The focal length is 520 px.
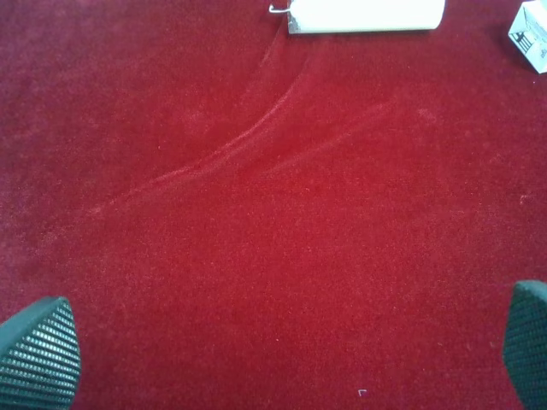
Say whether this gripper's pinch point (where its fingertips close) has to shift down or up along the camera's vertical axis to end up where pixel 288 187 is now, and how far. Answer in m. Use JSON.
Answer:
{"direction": "up", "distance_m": 0.044}

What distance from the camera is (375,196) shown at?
43.8 centimetres

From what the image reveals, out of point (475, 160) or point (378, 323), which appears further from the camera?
point (475, 160)

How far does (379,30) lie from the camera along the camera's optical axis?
21.96 inches

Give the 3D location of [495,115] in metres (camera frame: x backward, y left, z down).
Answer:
(-0.498, -0.208, -0.086)

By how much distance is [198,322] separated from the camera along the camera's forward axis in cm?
36.9

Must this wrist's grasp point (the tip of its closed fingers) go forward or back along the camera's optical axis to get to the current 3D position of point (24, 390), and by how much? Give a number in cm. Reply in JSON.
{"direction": "back", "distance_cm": 2.2}

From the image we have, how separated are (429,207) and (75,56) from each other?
367mm

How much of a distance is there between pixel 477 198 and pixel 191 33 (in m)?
0.328

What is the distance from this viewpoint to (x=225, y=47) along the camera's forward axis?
0.537 meters

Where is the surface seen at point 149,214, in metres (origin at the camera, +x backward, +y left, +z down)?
(-0.419, 0.102, 0.007)

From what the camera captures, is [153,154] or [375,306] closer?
[375,306]

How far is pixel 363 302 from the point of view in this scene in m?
0.383

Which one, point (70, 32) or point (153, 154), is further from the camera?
point (70, 32)

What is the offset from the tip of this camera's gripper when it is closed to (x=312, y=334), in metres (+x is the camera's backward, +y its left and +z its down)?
(-0.248, -0.022, 0.063)

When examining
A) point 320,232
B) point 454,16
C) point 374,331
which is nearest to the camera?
point 374,331

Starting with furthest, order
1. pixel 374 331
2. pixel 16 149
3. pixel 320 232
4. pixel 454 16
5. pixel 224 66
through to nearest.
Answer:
pixel 454 16 → pixel 224 66 → pixel 16 149 → pixel 320 232 → pixel 374 331

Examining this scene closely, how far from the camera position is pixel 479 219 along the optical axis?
43.0 cm

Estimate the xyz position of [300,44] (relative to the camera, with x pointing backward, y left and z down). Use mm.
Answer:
(-544, -25, -168)

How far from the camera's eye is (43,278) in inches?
15.13

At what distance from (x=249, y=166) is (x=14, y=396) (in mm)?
364

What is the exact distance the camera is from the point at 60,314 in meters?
0.112

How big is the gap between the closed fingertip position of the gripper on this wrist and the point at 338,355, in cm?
25.5

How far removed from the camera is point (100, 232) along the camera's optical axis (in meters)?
0.408

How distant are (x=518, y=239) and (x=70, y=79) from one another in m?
0.425

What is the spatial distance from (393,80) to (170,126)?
0.224 m

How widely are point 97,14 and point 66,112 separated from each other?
0.470 ft
